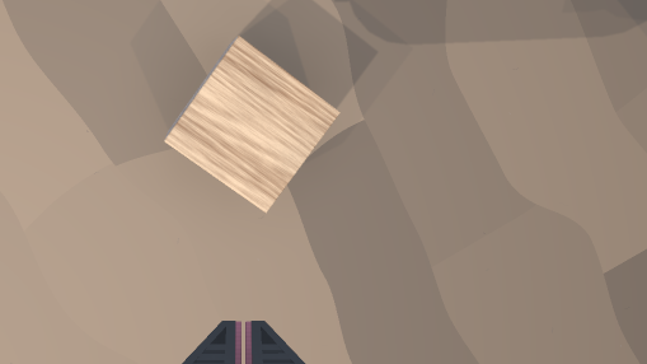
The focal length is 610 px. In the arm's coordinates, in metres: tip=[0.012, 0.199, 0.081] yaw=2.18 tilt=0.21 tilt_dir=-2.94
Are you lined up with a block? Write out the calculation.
Block: at (251, 124)
Where the gripper would land: (215, 198)
Offset right in the picture ≈ 0.013 m
Offset up in the picture ≈ 0.042 m
Picture right, in the arm's axes = (cos(yaw), sin(yaw)) = (cos(2.18), sin(2.18)) = (-0.572, 0.820)
Picture up, in the arm's axes = (-sin(yaw), cos(yaw)) = (-0.820, -0.572)
Move = offset right × picture right + offset up × picture up = 0.013 × (-0.572, 0.820) + 0.042 × (-0.820, -0.572) = (-0.042, -0.013) m
Target = tip + move = (0.012, 0.199) + (-0.042, -0.013) = (-0.030, 0.186) m
Length of the move = √((-0.042)² + (-0.013)²) = 0.044 m
Lined up (within 0.02 m)? 0.044 ≥ 0.02, so no
